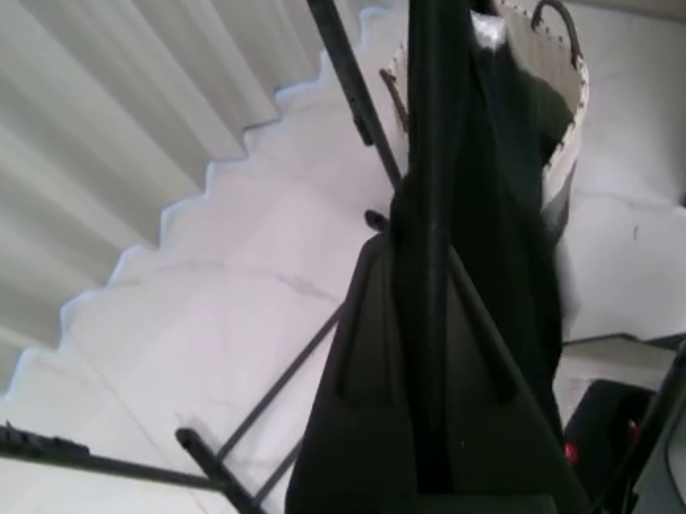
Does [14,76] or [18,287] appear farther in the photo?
[18,287]

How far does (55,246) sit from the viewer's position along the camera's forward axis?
55.07 inches

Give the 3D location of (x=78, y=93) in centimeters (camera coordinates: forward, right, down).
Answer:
(124.3, -62.8, -38.8)

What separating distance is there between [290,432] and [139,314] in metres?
0.598

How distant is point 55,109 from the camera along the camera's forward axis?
1.249 metres

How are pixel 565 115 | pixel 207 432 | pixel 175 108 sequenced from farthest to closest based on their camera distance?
1. pixel 175 108
2. pixel 207 432
3. pixel 565 115

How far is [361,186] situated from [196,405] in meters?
0.724

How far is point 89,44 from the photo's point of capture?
1.195 m

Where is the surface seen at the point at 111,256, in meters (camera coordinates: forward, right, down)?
(1.555, -0.688, -0.002)

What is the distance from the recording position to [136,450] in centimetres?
127.8

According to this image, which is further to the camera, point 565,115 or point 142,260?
point 142,260

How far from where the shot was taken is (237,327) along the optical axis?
1360 mm

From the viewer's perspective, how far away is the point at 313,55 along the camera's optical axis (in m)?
1.660

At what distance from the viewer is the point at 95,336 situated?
1.485m

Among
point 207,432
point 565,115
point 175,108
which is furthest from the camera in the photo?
point 175,108

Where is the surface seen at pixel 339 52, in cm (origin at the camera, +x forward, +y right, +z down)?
(76.0, -0.4, -30.0)

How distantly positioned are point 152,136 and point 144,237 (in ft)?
1.014

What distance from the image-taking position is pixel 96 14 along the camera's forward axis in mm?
1192

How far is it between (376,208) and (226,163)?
54.3cm

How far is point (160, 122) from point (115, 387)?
71.9 centimetres

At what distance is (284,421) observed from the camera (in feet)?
3.918

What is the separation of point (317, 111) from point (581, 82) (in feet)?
3.164
